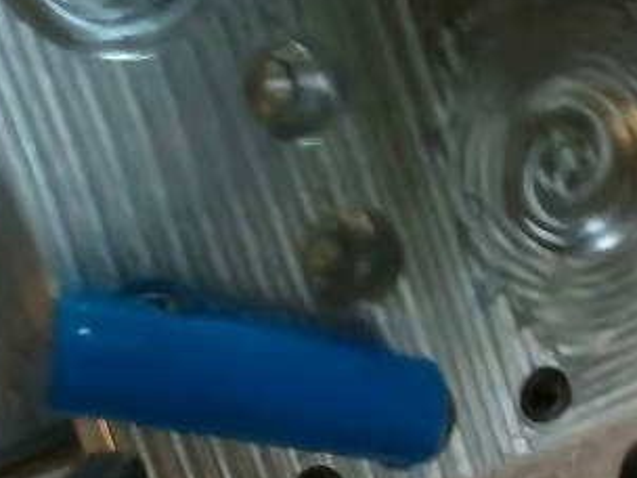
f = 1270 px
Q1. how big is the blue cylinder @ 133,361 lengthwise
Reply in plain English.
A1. At full length, the blue cylinder @ 133,361 measures close to 6.9cm.

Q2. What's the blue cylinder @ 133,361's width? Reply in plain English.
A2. For the blue cylinder @ 133,361, the width is 1.9cm.

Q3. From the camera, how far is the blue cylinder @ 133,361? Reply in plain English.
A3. In camera coordinates, the blue cylinder @ 133,361 has a depth of 19.7cm.

